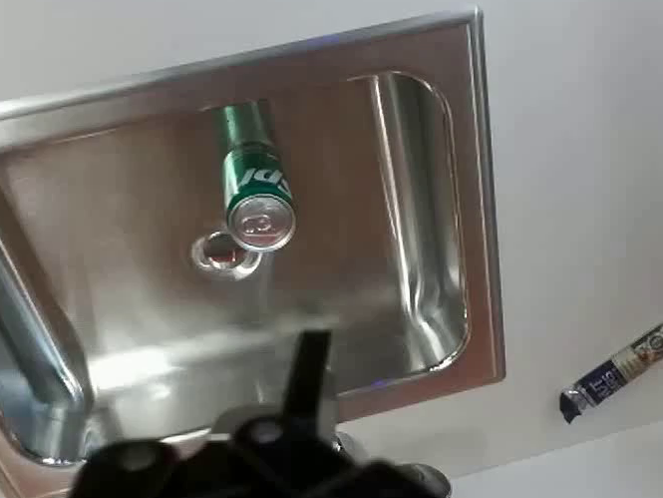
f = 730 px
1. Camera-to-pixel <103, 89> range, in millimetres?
516 millimetres
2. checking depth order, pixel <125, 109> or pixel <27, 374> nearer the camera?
pixel <125, 109>
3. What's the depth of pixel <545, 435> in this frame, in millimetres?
767 millimetres
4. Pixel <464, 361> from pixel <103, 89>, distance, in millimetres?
399 millimetres
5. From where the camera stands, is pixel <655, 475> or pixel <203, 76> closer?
pixel <203, 76>
